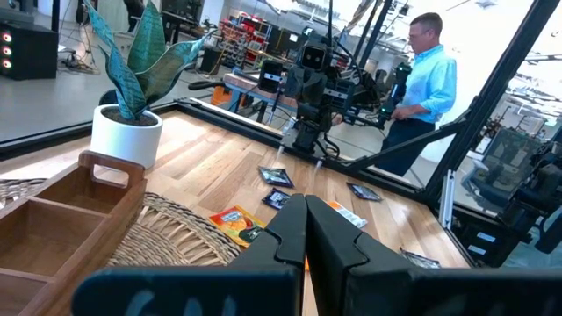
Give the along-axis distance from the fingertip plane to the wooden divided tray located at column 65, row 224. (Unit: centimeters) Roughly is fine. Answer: About 12 cm.
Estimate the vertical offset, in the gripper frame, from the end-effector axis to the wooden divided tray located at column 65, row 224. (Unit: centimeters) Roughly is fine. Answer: Down by 9 cm.
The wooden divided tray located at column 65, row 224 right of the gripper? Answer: no
